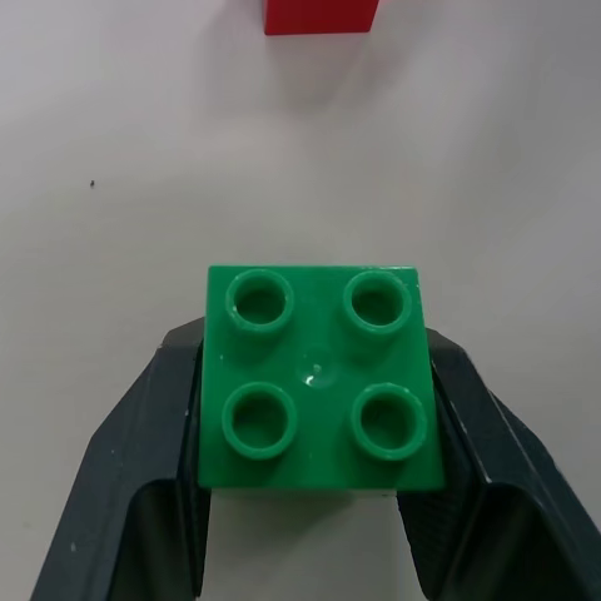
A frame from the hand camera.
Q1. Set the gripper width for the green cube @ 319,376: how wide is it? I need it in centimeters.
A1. Looks like 3.3 centimetres.

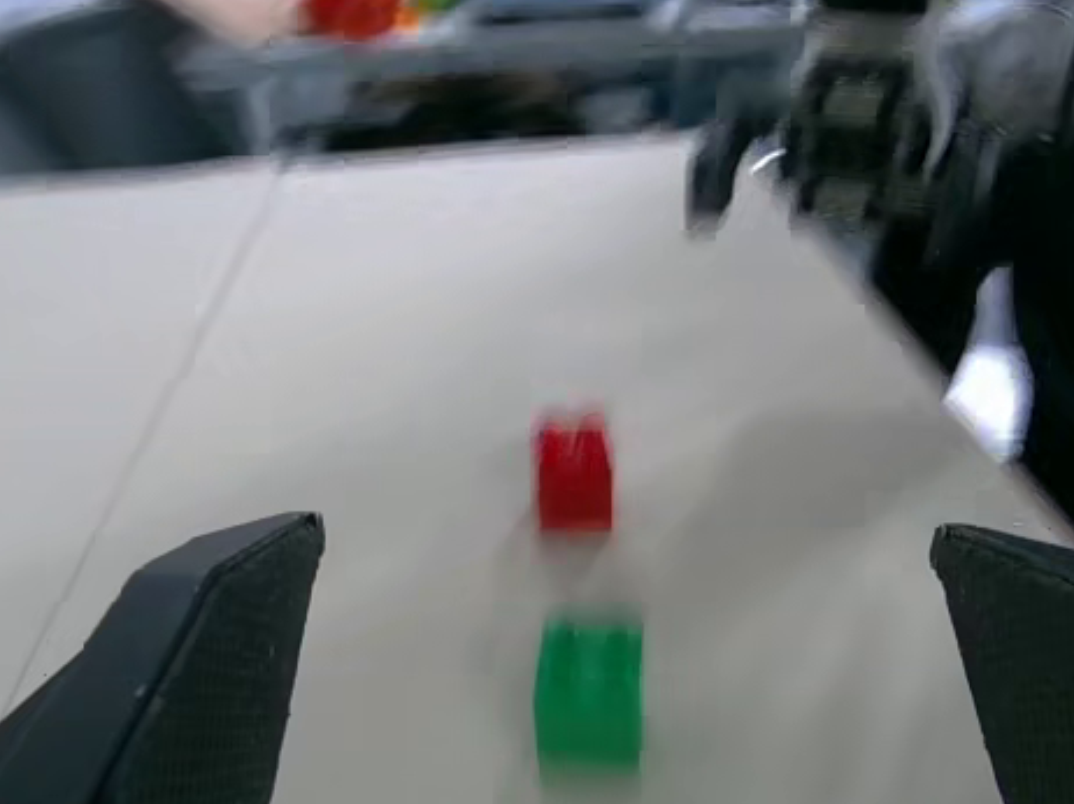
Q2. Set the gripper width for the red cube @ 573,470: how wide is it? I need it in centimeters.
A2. Looks like 2.9 centimetres.

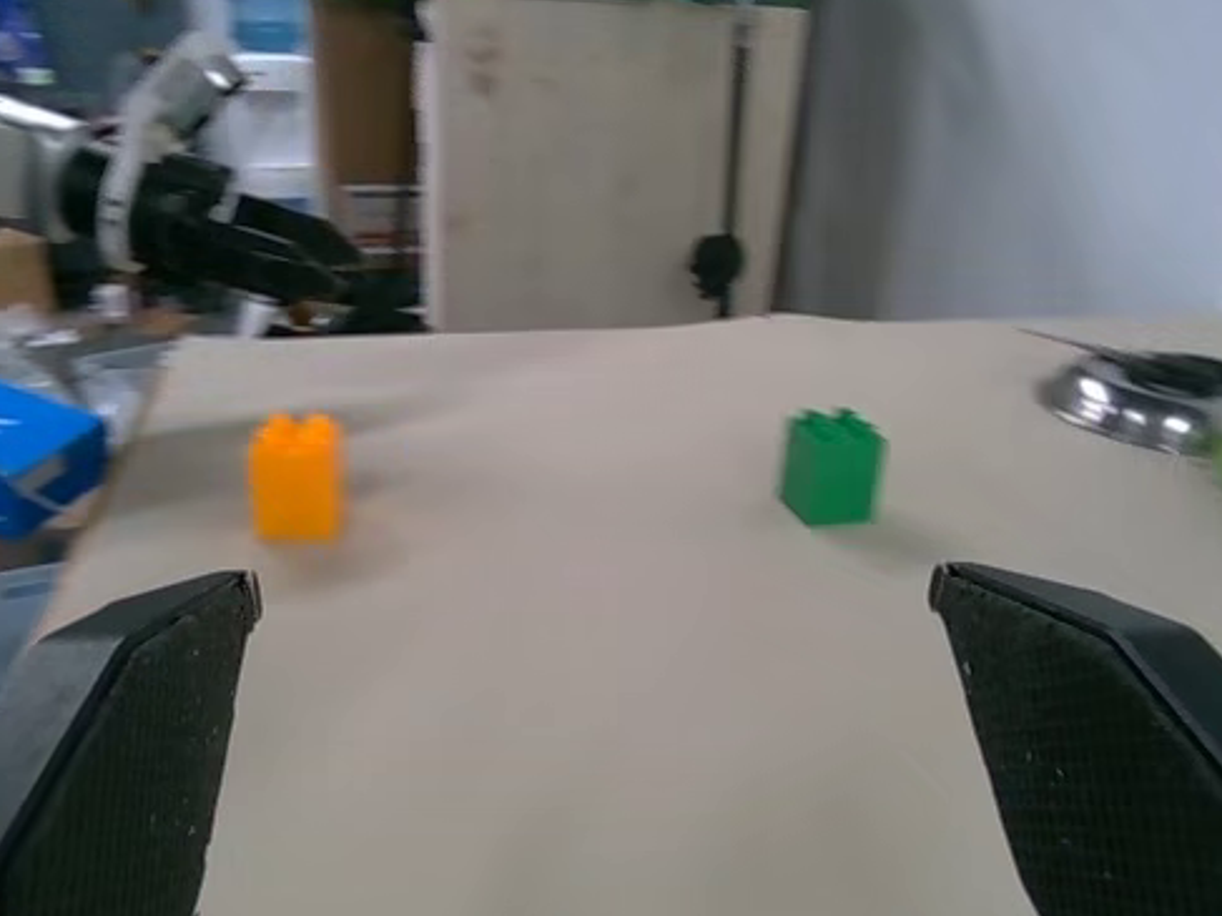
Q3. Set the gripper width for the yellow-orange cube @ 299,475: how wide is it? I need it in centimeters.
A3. Looks like 3.6 centimetres.

